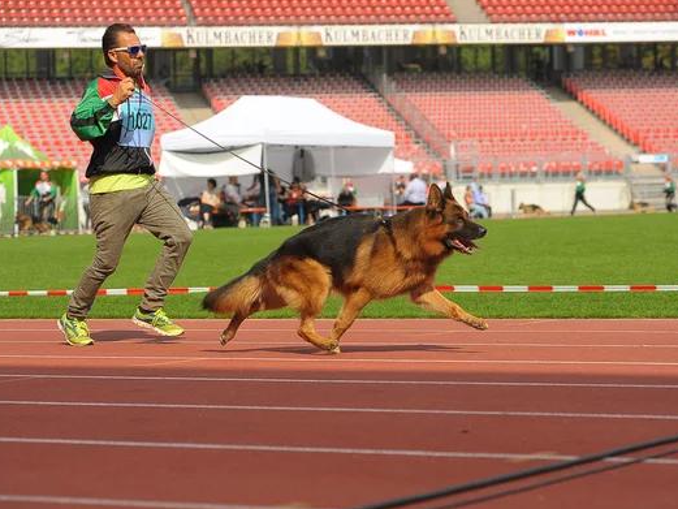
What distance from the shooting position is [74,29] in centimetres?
4713

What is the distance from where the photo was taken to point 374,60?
172 feet

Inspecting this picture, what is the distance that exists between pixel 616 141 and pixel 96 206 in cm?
4133

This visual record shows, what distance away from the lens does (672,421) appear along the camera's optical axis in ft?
19.8

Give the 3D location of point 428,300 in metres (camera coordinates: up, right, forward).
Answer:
(-0.32, 0.63, 9.49)

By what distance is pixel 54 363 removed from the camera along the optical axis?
29.3 ft

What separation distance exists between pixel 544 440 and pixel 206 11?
45.6 m

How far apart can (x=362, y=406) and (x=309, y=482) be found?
184cm

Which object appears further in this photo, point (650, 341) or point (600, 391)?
point (650, 341)

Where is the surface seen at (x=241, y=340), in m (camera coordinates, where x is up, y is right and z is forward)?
(-0.69, -0.78, 10.81)

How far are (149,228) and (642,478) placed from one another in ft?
20.1

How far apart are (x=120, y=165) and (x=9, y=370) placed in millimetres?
1983

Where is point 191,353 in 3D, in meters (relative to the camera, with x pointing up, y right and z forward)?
(-0.70, -1.05, 9.59)

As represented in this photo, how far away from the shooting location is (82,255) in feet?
78.9

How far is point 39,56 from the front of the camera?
49158mm

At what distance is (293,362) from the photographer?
29.0 feet

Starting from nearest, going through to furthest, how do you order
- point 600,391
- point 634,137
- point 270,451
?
1. point 270,451
2. point 600,391
3. point 634,137

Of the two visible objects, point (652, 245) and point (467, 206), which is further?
point (467, 206)

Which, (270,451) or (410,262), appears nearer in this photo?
(270,451)

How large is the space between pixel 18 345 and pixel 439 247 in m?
3.51

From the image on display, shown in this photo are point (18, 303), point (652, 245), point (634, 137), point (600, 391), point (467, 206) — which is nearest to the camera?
point (600, 391)

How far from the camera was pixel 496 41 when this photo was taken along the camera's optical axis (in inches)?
1999

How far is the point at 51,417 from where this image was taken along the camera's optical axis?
6481 millimetres
